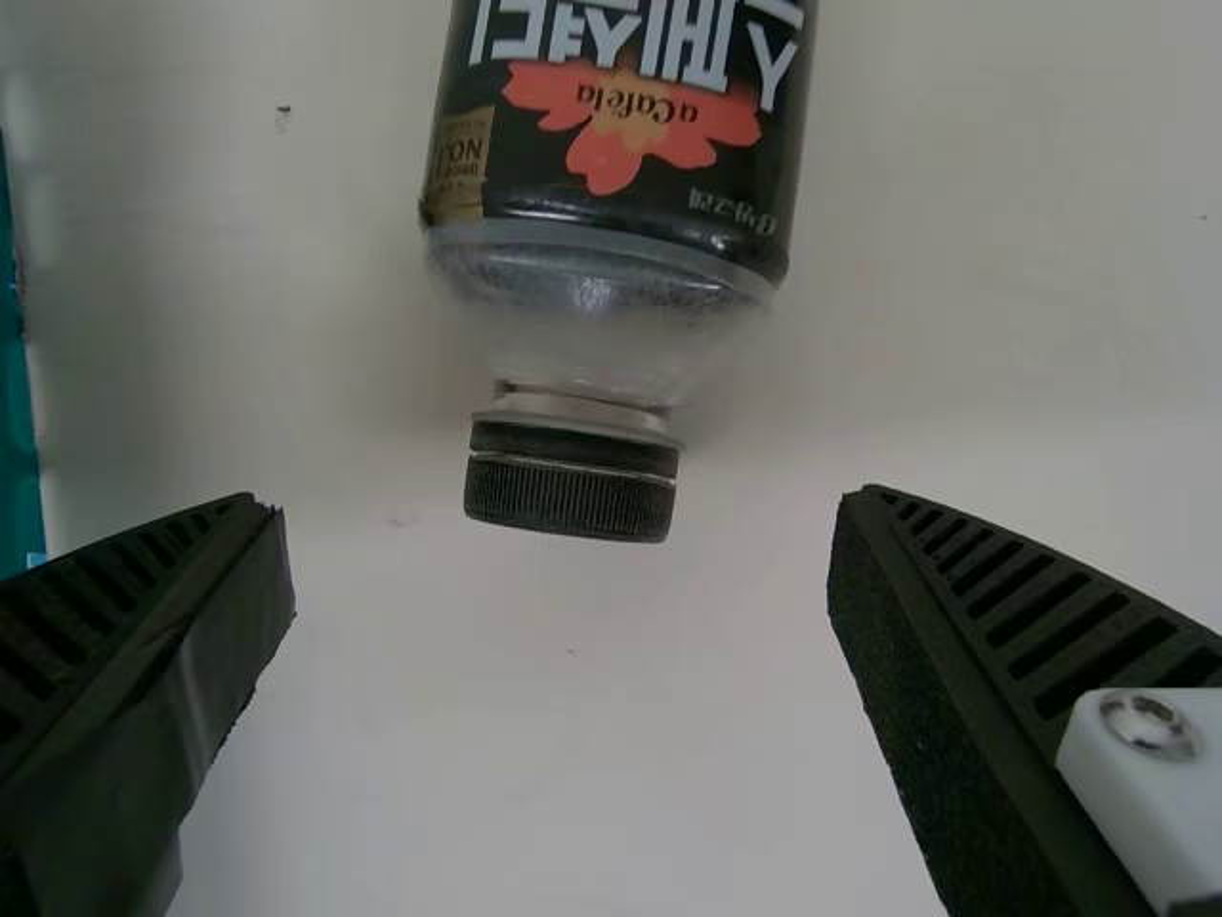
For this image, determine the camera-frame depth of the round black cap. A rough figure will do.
approximately 5 inches
